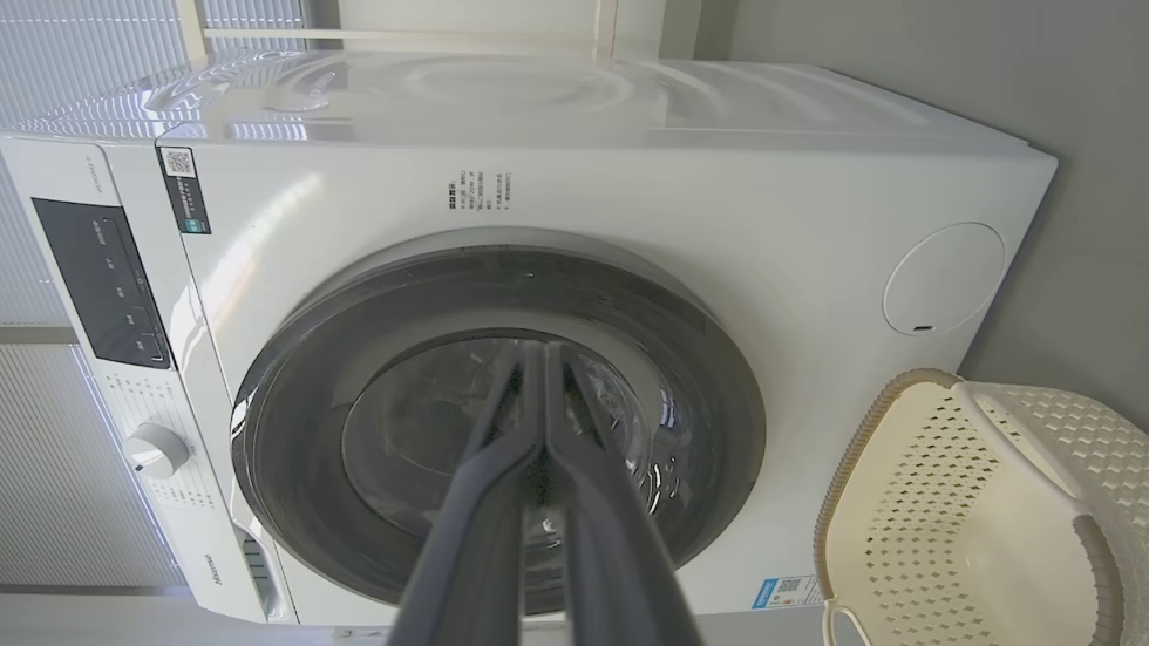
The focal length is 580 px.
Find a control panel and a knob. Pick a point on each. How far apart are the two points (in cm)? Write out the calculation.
Control panel: at (99, 283), depth: about 44.5 cm
Knob: at (154, 449), depth: about 51.0 cm
Gap across the image: about 15.2 cm
Depth gap = 51.0 - 44.5 = 6.5 cm
Total distance = sqrt(gap across the image^2 + depth gap^2) = sqrt(15.2^2 + 6.5^2) = 16.5 cm
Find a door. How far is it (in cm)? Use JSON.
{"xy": [304, 407], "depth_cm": 46.1}
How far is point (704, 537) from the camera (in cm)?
55.9
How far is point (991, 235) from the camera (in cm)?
44.7
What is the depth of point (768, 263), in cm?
45.0
